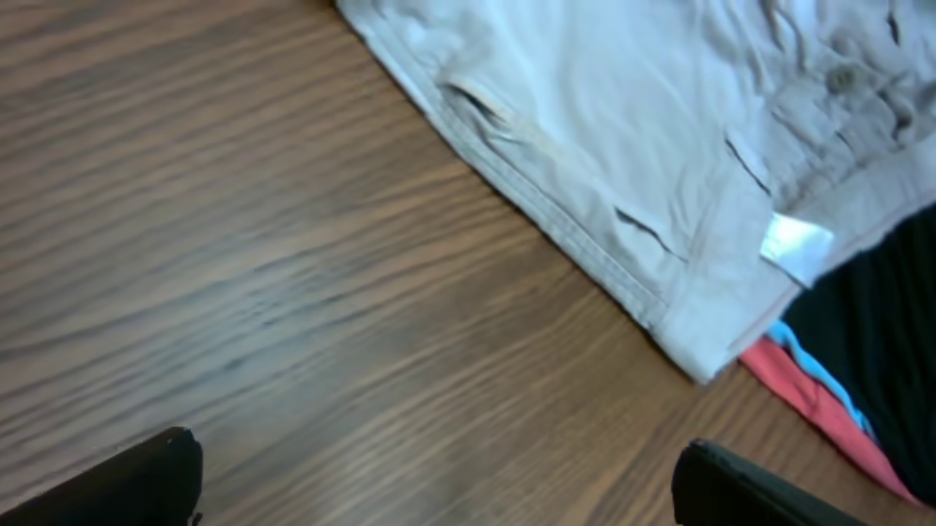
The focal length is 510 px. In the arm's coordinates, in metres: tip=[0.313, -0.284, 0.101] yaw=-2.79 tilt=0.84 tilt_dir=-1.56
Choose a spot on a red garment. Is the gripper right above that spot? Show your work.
Red garment: pixel (769, 362)
Going straight down, the gripper lands at: (335, 452)
Gap right in the picture ≈ 0.239 m
Gap up in the picture ≈ 0.051 m
Picture right, in the arm's axes = (cos(yaw), sin(yaw)) = (cos(-2.79), sin(-2.79)) = (-0.939, -0.344)
Picture up, in the arm's axes = (-sin(yaw), cos(yaw)) = (0.344, -0.939)
Move = gap right × picture right + gap up × picture up = 0.239 × (-0.939, -0.344) + 0.051 × (0.344, -0.939) = (-0.207, -0.130) m
Target = tip + move = (0.313, -0.284) + (-0.207, -0.130) = (0.106, -0.414) m
Length of the move = √((-0.207)² + (-0.130)²) = 0.244 m
Lined up (within 0.02 m)? 0.244 ≥ 0.02, so no
